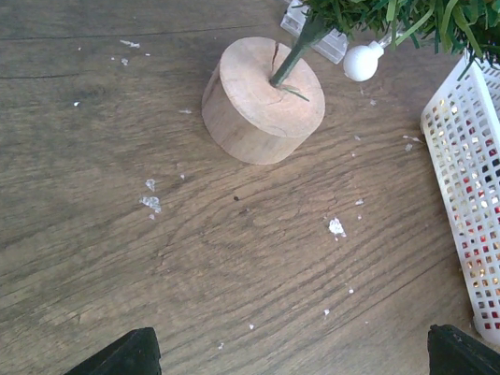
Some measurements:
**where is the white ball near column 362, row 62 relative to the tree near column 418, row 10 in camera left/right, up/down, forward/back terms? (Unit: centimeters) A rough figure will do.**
3 left, 4 down, 3 back

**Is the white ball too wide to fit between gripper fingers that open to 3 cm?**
No

